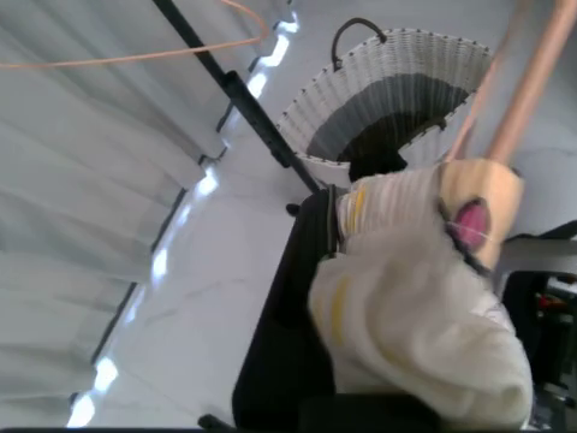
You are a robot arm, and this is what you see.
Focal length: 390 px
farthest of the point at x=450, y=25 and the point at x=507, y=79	The point at x=450, y=25.
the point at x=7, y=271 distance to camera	1.16 m.
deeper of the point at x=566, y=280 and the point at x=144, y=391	The point at x=144, y=391.
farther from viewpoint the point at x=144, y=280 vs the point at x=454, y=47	The point at x=144, y=280.
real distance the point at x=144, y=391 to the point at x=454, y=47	1.40 m.
